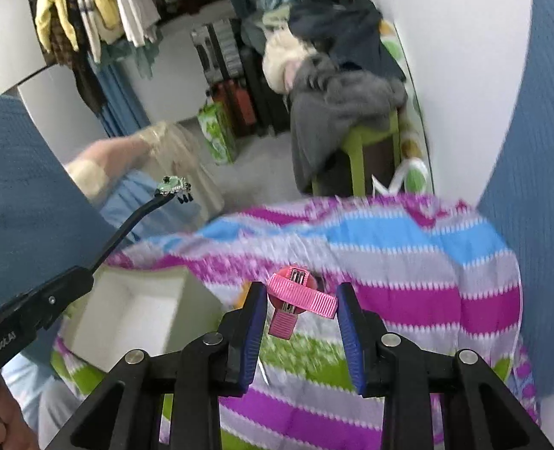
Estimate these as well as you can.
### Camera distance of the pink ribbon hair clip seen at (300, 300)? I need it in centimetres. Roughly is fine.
approx. 11cm

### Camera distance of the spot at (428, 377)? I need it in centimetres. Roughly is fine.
approx. 6cm

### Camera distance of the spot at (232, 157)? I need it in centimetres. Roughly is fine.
approx. 159cm

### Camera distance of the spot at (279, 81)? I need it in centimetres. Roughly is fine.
approx. 114cm

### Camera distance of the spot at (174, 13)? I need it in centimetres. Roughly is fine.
approx. 147cm

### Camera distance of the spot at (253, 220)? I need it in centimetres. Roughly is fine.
approx. 58cm

